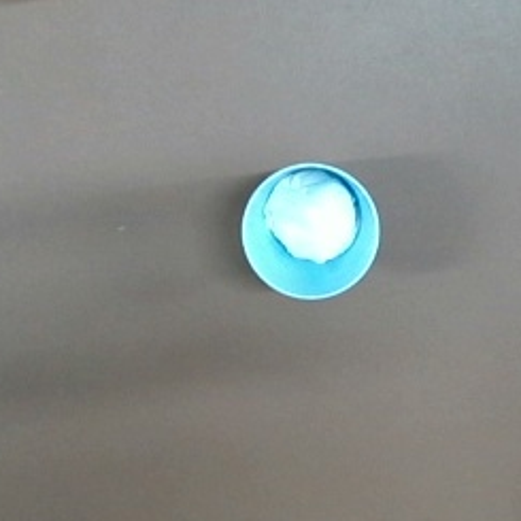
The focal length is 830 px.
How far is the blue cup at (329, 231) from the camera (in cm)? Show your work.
Physical size ~ 8.5 cm
Endpoints: (243, 231), (379, 231)
Size in the image = 379 - 243 = 136 px
Distance = focal length * physical size / size in the image = 830 * 8.5 / 136 = 51.9 cm
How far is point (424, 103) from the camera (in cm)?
51.2
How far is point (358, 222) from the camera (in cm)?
51.5
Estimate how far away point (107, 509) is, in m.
0.60
